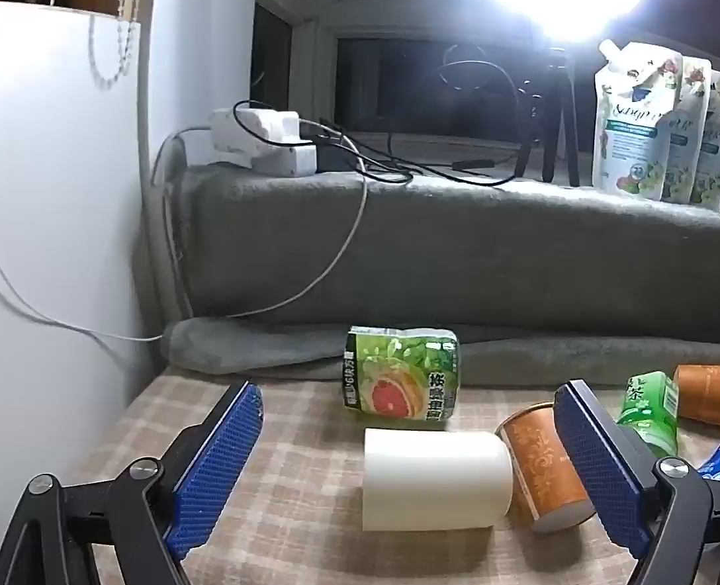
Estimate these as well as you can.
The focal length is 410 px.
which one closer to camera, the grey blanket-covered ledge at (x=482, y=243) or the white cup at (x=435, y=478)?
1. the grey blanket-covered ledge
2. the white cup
2. the white cup
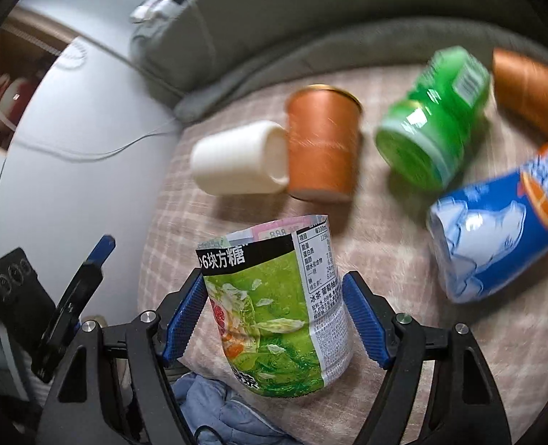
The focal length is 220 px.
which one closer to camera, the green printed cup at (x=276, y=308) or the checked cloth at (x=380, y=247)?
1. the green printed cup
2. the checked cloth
1. the green printed cup
